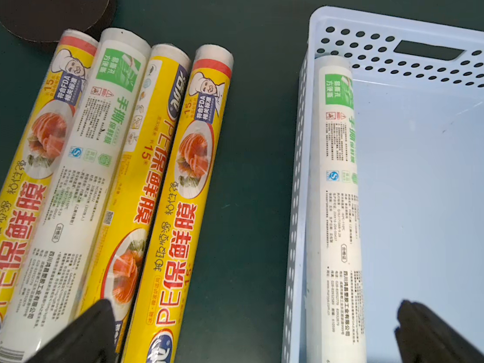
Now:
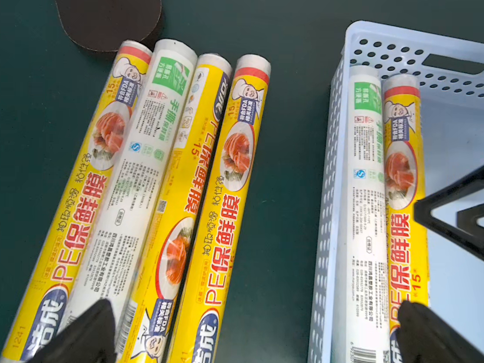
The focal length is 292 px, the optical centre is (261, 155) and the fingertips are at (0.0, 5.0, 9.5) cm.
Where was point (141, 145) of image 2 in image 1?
[83, 150]
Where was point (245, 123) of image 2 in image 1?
[202, 122]
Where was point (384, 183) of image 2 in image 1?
[358, 184]
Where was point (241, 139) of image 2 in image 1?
[197, 140]
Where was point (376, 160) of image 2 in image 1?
[349, 160]
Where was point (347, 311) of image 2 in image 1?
[322, 326]
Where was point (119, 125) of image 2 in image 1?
[59, 127]
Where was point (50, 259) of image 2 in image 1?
out of view
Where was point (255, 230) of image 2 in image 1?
[214, 239]
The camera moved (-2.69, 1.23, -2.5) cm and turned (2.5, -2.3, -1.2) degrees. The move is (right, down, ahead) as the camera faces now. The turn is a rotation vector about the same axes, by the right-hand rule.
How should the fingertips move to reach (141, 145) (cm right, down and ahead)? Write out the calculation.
Match in image 1: (83, 150)
Lens distortion: small
Corrected for the turn = (83, 150) rotated by (-2.5, 2.3, 1.2) degrees = (99, 159)
Parallax in x = 99 - 141 = -42 px
Pixels from centre = 99 - 261 = -162 px
Depth = (focal length · move right - pixels from centre · move ahead) / parallax = (292 · (-2.69) - (-162) · (-2.5)) / (-42) = (-785.48 - 405) / (-42) = -1190.48 / (-42) = 28.3 cm
Right of the camera = (x - centre x) · depth / focal length = (141 - 261) · 28.3 / 292 = -11.6 cm
Down from the camera = (y - centre y) · depth / focal length = (145 - 155) · 28.3 / 292 = -1.0 cm
From the fingertips = (right, down, depth) - fingertips = (-11.6, -1.0, 28.3) - (0.0, 5.0, 9.5) = (-11.6, -6.0, 18.8) cm
Would the fingertips close on that exact spot? no
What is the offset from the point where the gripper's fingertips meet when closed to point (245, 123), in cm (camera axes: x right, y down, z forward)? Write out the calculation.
Match in image 1: (202, 122)
Lens distortion: small
Corrected for the turn = (202, 122) rotated by (-2.5, 2.3, 1.2) degrees = (215, 134)
Parallax in x = 215 - 245 = -30 px
Pixels from centre = 215 - 261 = -46 px
Depth = (focal length · move right - pixels from centre · move ahead) / parallax = (292 · (-2.69) - (-46) · (-2.5)) / (-30) = (-785.48 - 115) / (-30) = -900.48 / (-30) = 30.0 cm
Right of the camera ≈ -1.7 cm
Down from the camera ≈ -3.0 cm
From the fingertips = (right, down, depth) - fingertips = (-1.7, -3.0, 30.0) - (0.0, 5.0, 9.5) = (-1.7, -8.0, 20.5) cm
Would the fingertips close on that exact spot? no
